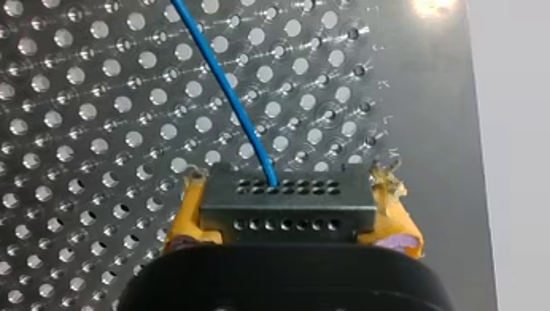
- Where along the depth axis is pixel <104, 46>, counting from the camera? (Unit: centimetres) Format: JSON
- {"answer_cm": 26.1}
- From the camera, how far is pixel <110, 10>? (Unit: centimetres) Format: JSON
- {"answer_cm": 25.7}
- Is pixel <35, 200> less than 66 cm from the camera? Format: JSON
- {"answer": true}
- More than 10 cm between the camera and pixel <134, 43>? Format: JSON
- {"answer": true}
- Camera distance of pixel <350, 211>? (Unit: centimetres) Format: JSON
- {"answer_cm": 11.6}
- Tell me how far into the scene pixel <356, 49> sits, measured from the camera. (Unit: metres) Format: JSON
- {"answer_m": 0.262}
